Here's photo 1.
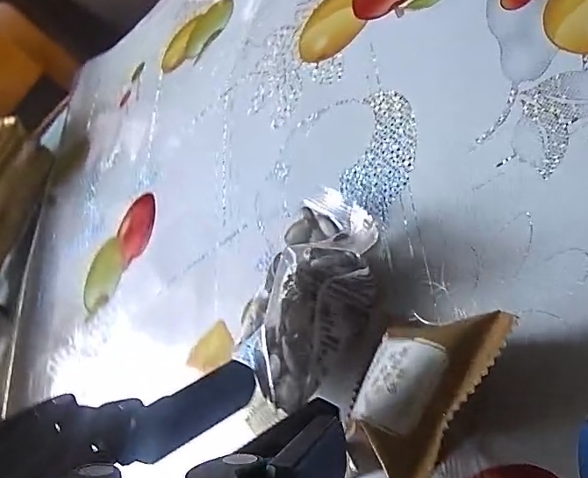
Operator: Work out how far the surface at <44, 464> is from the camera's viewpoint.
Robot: about 7.4 inches
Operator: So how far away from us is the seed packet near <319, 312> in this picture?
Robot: about 8.9 inches
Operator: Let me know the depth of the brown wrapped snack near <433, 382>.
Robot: about 7.0 inches
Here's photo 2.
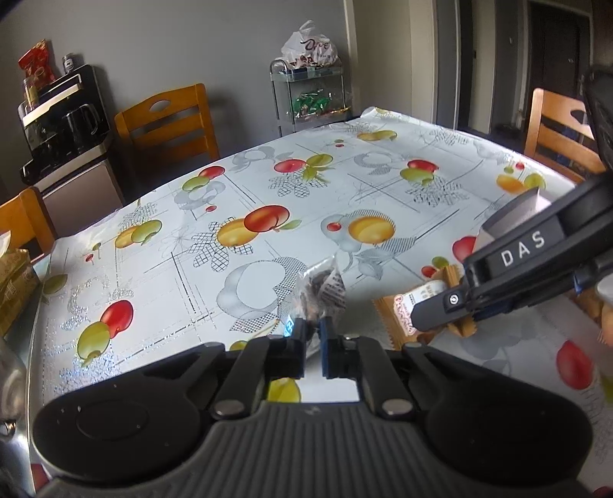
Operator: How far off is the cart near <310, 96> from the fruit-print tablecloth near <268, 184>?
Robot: about 44.4 inches
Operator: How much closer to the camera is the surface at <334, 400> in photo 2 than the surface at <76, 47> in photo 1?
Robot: 19.8 inches
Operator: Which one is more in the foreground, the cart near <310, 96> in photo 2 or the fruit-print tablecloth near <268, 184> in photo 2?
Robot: the fruit-print tablecloth
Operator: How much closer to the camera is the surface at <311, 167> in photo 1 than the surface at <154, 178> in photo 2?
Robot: 32.1 inches
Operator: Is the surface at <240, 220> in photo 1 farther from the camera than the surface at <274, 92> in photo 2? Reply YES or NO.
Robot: NO
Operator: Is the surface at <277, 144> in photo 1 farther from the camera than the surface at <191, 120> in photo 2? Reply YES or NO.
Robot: NO
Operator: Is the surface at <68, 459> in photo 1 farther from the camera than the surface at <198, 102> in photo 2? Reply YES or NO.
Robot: NO
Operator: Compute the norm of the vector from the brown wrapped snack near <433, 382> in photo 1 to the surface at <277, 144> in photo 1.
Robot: about 7.7 inches
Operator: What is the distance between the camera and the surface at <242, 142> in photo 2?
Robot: about 54.8 inches
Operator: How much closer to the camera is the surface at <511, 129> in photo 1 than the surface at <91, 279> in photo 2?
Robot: 3.4 inches
